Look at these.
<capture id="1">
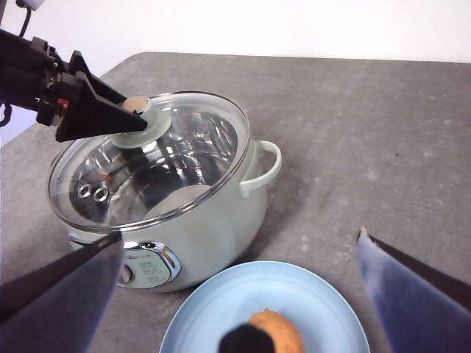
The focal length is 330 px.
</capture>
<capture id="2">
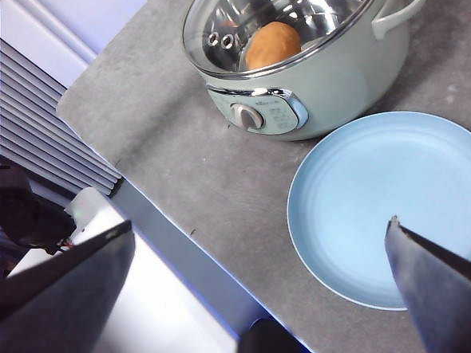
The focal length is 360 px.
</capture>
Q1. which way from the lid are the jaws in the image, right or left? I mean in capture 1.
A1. Right.

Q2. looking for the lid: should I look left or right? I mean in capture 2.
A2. Right.

